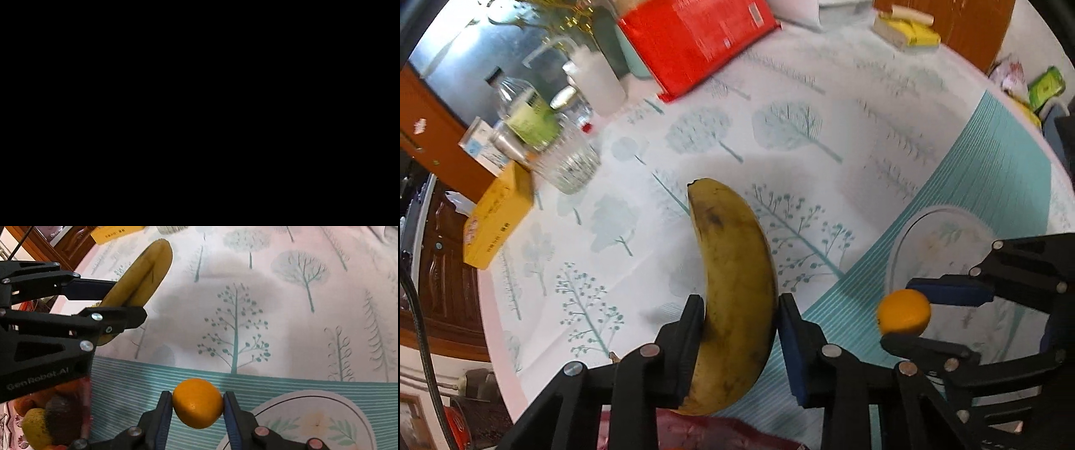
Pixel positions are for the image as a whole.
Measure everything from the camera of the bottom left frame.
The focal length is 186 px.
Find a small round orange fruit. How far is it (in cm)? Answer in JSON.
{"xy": [198, 403], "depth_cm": 10.8}
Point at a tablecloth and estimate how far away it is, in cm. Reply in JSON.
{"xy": [288, 309], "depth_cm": 21.2}
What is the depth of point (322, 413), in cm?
15.3
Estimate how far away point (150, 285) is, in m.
0.136
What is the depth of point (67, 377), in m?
0.068
